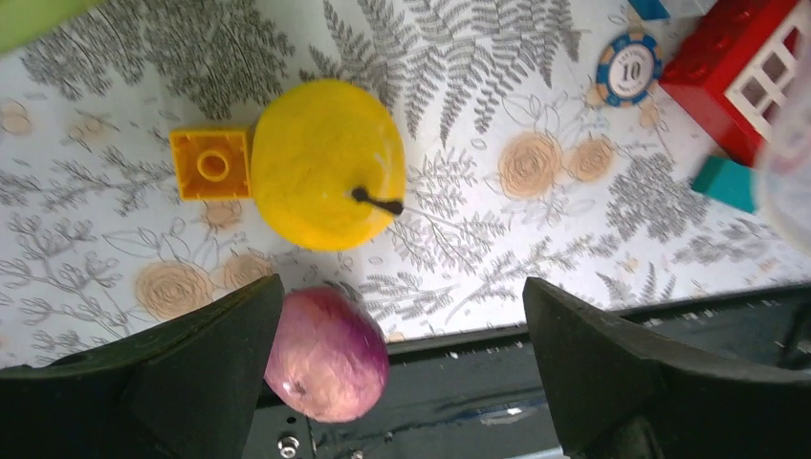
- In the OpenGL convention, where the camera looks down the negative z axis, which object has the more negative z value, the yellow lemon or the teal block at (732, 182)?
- the teal block
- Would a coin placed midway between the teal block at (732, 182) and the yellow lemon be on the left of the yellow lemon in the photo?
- no
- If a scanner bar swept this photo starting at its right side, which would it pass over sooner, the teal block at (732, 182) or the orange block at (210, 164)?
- the teal block
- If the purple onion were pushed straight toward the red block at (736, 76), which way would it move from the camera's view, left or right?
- right
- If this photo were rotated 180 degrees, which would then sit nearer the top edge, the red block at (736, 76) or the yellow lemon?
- the yellow lemon
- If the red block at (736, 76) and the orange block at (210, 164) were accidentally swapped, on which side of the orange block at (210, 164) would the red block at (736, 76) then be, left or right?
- left
